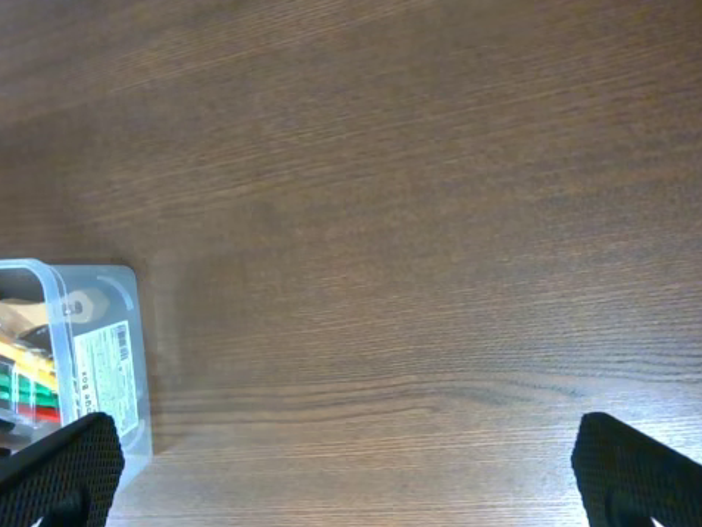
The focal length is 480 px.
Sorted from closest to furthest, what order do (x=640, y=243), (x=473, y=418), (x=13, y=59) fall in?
(x=640, y=243)
(x=473, y=418)
(x=13, y=59)

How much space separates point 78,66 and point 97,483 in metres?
0.390

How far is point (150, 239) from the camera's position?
1.219ft

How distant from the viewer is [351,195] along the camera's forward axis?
1.117 feet

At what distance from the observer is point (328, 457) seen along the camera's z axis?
1.166 ft

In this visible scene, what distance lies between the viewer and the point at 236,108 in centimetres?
35.2

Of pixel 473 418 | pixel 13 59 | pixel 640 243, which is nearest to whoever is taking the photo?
pixel 640 243

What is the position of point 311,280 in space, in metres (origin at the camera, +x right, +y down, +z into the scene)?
(-0.029, 0.012, 0.350)

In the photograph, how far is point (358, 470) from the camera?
0.352 meters

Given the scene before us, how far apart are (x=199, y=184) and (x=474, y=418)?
26.4 cm

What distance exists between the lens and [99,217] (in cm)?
37.9

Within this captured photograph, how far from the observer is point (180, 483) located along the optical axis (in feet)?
1.246

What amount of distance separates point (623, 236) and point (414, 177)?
140mm

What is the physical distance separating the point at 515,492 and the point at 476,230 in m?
0.184

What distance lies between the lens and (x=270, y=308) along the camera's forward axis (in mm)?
357

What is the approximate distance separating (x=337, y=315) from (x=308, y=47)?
7.62 inches

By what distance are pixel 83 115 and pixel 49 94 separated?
37 mm

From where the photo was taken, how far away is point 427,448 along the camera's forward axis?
0.341 meters

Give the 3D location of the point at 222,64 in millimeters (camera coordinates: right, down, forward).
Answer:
(-96, -149, 352)

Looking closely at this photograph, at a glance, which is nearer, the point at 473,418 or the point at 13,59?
the point at 473,418

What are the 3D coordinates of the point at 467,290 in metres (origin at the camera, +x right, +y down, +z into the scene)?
(0.080, 0.019, 0.330)

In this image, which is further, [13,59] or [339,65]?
[13,59]

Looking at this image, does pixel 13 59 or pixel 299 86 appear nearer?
pixel 299 86
